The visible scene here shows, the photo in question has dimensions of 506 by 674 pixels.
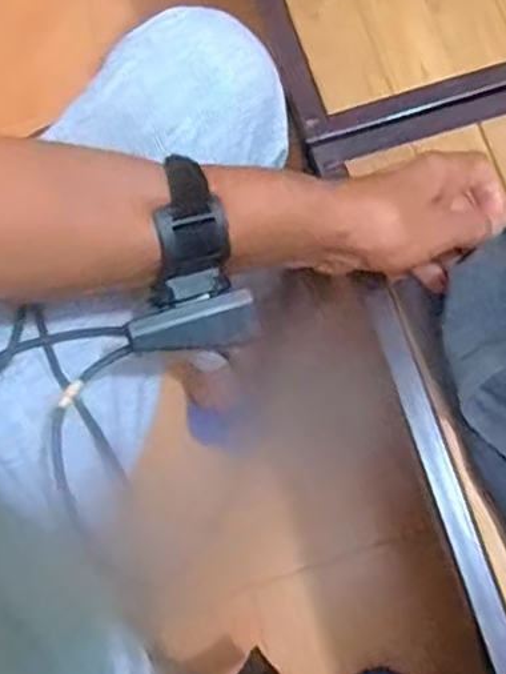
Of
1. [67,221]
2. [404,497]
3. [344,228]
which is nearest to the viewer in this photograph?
[67,221]

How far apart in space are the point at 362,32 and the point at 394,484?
1.637ft

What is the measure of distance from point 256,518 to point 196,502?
6.7cm

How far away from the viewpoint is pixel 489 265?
48.9cm

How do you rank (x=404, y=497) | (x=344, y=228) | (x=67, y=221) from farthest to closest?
(x=404, y=497)
(x=344, y=228)
(x=67, y=221)

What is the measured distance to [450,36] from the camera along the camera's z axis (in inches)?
22.66

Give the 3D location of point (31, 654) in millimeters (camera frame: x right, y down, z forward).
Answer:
(-112, 160, 439)

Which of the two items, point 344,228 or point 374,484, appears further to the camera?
point 374,484

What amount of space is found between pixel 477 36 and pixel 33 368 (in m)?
0.393

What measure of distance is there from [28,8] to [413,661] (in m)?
0.905

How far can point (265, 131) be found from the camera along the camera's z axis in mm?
520

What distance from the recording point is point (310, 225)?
1.402ft

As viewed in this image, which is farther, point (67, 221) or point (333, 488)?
point (333, 488)

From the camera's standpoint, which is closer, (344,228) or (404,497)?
(344,228)

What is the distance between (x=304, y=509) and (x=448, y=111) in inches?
19.33

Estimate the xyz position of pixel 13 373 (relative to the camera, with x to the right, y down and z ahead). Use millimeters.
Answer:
(-142, 21, 499)

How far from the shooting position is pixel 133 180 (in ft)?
1.295

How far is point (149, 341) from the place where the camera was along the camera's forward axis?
17.07 inches

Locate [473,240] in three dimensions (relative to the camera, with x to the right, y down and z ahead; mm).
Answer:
(131, -57, 468)

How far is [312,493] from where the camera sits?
898 millimetres

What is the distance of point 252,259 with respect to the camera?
0.443 metres

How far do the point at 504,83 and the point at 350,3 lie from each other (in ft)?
0.419

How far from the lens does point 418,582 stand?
868 mm
